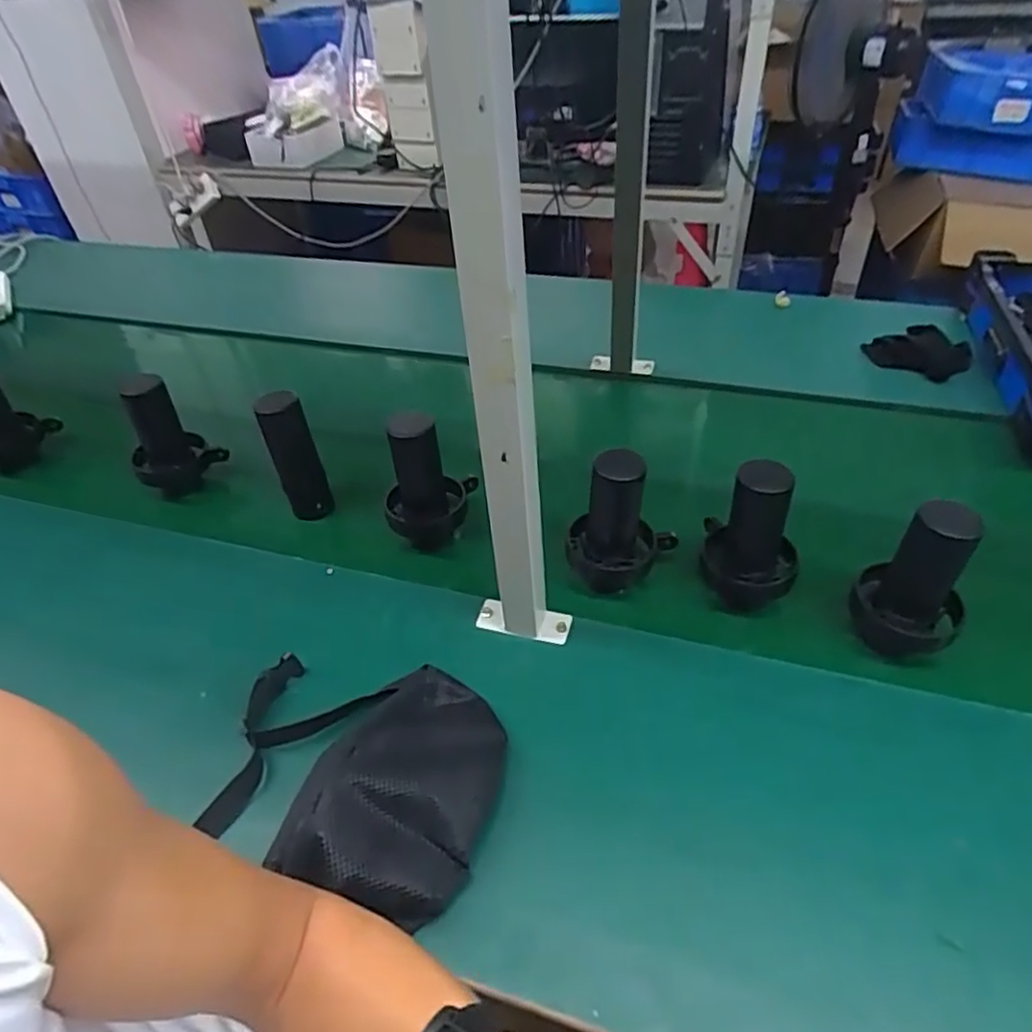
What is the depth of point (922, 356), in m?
1.018
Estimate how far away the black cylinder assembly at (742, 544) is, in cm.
70.0
